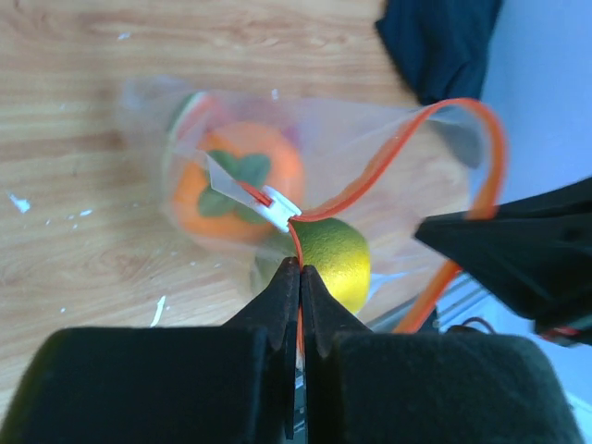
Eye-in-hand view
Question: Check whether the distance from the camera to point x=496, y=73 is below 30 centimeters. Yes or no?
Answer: No

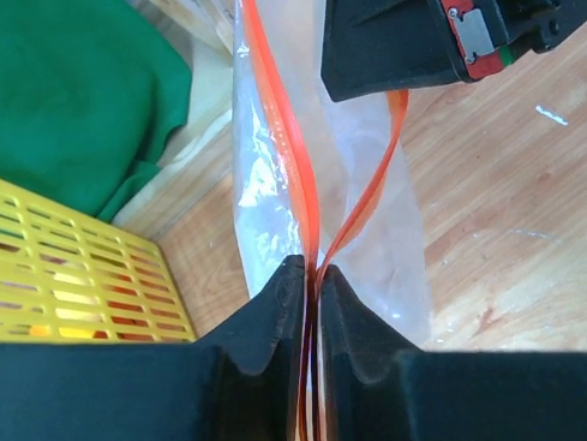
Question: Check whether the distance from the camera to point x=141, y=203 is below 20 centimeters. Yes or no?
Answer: No

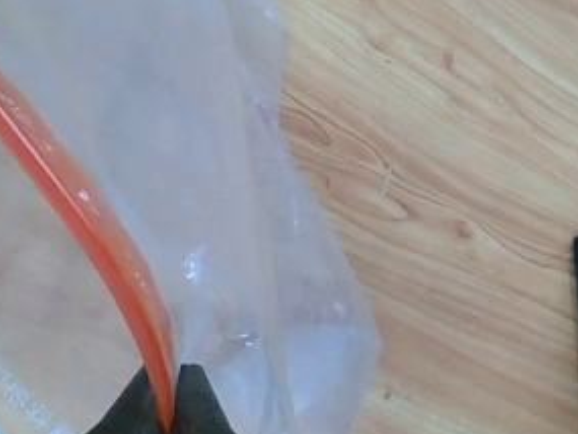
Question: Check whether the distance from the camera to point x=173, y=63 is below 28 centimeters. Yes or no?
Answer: No

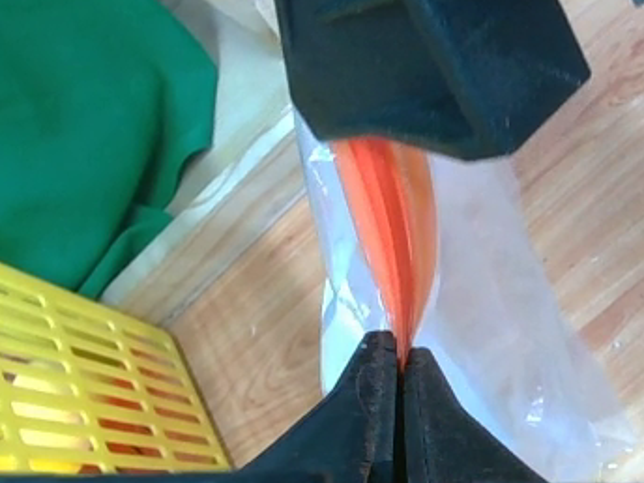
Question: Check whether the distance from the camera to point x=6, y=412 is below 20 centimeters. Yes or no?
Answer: No

